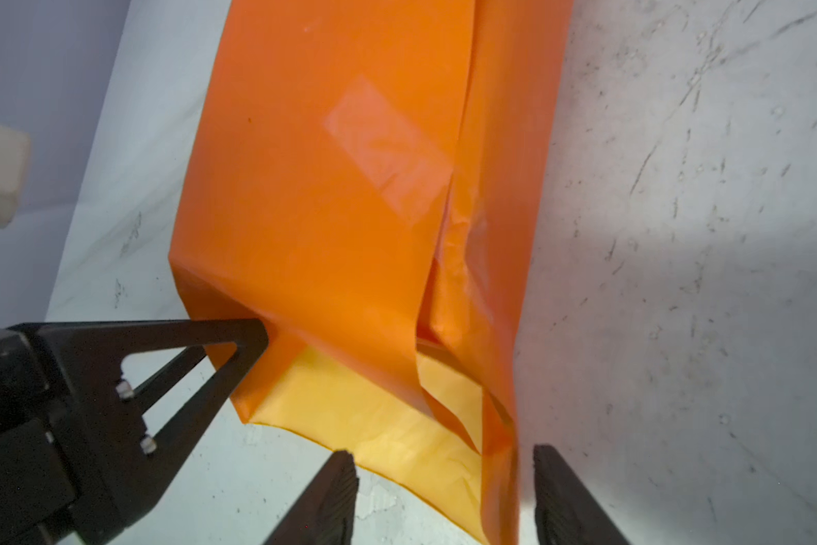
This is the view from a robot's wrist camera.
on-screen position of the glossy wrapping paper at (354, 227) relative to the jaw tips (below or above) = above
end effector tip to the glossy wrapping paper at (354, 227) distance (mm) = 70
